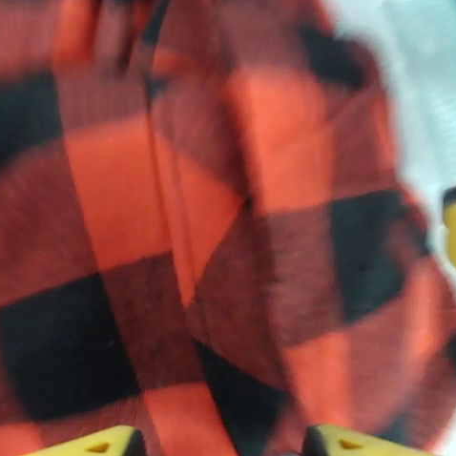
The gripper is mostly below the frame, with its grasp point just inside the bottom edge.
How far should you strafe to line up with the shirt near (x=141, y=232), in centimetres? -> Left: 2.9 centimetres
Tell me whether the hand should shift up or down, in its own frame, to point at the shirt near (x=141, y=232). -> Up
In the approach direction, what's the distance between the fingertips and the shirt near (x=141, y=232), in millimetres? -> Approximately 56 millimetres
